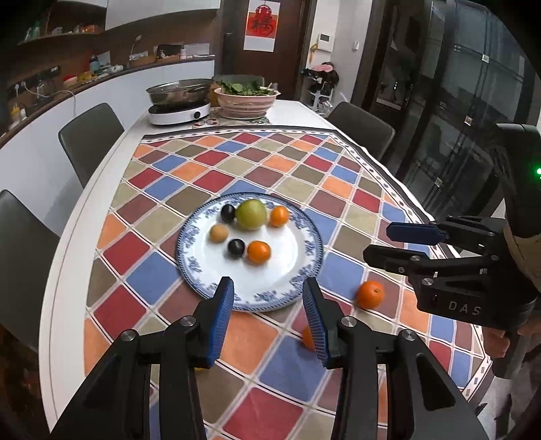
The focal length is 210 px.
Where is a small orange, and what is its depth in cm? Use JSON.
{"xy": [279, 216], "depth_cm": 32.7}
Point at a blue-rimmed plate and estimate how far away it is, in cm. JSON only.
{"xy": [306, 237], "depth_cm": 32.4}
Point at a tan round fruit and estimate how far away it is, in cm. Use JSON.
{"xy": [219, 233], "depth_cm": 29.3}
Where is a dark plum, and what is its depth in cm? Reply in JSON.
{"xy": [228, 213], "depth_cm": 32.1}
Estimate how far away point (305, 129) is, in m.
0.700
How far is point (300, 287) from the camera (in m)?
0.261
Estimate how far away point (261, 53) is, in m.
1.642
